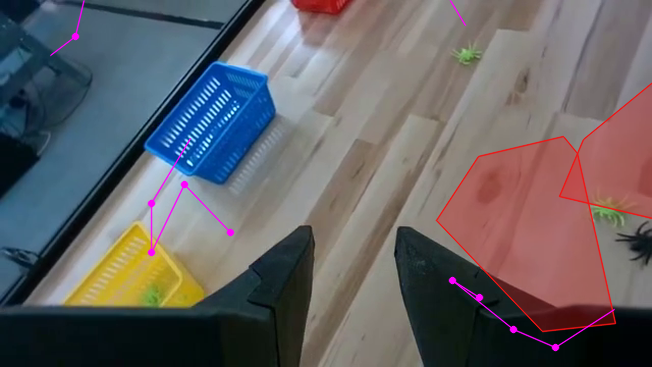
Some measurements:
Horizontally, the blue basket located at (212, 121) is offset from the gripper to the left.
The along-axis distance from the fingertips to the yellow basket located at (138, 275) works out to 8.8 inches.
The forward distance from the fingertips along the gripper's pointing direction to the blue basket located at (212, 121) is 15.0 inches.
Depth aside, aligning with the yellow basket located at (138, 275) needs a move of 9.1 inches to the left and 6.8 inches down.
